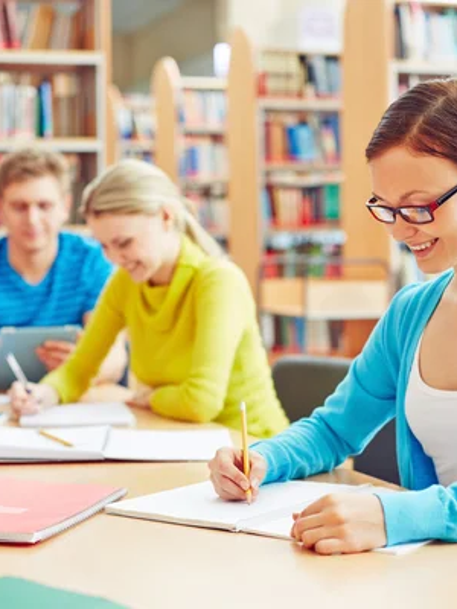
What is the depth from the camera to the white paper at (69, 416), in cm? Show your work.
Edges: (19, 418), (134, 416)
True size across the line of sight ≈ 22.6 cm
Size in pixels = √((134 − 19)² + (418 − 416)²) = 115 px
Focal length ≈ 1070 px
Distance = focal length × true size ÷ size in pixels = 1070 × 22.6 ÷ 115 = 210.3 cm
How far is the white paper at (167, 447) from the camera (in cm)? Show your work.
Edges: (104, 445), (232, 444)
True size across the line of sight ≈ 21.5 cm
Size in pixels = √((232 − 104)² + (445 − 444)²) = 128 px
Distance = focal length × true size ÷ size in pixels = 1070 × 21.5 ÷ 128 = 179.7 cm
